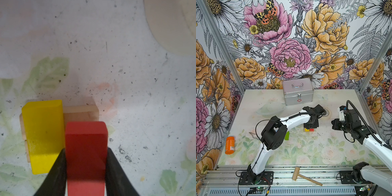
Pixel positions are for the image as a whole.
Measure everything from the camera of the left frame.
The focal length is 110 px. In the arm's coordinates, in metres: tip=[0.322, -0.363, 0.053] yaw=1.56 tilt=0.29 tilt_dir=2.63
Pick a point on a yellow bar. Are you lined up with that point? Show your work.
Yellow bar: at (43, 133)
Going straight down, the gripper lands at: (85, 156)
Error right in the picture ≈ -0.033 m
Error up in the picture ≈ 0.018 m
Picture right, in the arm's axes = (cos(yaw), sin(yaw)) = (cos(1.56), sin(1.56)) = (0.011, 1.000)
Picture up, in the arm's axes = (-sin(yaw), cos(yaw)) = (-1.000, 0.011)
Move = error right × picture right + error up × picture up = -0.033 × (0.011, 1.000) + 0.018 × (-1.000, 0.011) = (-0.018, -0.033) m
Goal = tip + move = (0.322, -0.363) + (-0.018, -0.033) = (0.304, -0.396) m
Distance to move = √((-0.018)² + (-0.033)²) = 0.038 m
Lined up (within 0.02 m)? 0.038 ≥ 0.02, so no
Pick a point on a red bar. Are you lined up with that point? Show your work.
Red bar: at (86, 133)
Going straight down, the gripper lands at: (85, 156)
Error right in the picture ≈ -0.001 m
Error up in the picture ≈ 0.027 m
Picture right, in the arm's axes = (cos(yaw), sin(yaw)) = (cos(1.56), sin(1.56)) = (0.011, 1.000)
Picture up, in the arm's axes = (-sin(yaw), cos(yaw)) = (-1.000, 0.011)
Move = error right × picture right + error up × picture up = -0.001 × (0.011, 1.000) + 0.027 × (-1.000, 0.011) = (-0.027, -0.001) m
Goal = tip + move = (0.322, -0.363) + (-0.027, -0.001) = (0.295, -0.364) m
Distance to move = √((-0.027)² + (-0.001)²) = 0.027 m
Lined up (within 0.02 m)? 0.027 ≥ 0.02, so no
